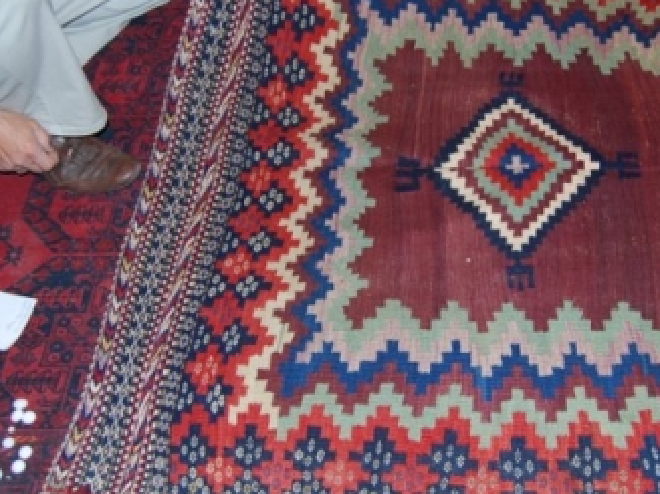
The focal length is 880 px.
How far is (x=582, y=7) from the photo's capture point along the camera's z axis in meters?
2.01

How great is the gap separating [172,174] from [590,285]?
88 centimetres

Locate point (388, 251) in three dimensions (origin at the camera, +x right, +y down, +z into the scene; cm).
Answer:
(11, 1, 169)

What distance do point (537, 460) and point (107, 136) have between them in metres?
1.23

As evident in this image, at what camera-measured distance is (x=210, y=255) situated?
1.75 m

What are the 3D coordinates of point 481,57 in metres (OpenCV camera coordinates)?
(0.34, -0.43, 1.95)

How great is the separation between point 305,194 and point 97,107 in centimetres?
52

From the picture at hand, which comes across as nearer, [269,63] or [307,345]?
[307,345]

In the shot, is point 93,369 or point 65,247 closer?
point 93,369

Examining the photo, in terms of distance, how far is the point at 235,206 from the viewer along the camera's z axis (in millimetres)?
1806

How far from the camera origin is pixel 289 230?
174 cm

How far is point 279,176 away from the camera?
182 cm

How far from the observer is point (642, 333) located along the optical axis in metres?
1.55

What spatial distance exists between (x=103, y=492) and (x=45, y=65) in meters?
0.85

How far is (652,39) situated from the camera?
196 cm

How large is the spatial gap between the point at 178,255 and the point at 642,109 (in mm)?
1013

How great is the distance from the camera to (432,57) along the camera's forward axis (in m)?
1.95

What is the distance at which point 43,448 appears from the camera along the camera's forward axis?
1.69 metres

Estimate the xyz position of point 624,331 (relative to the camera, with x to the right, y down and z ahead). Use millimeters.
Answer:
(534, 154, 1556)

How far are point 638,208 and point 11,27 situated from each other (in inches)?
49.1

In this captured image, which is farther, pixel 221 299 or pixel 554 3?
pixel 554 3
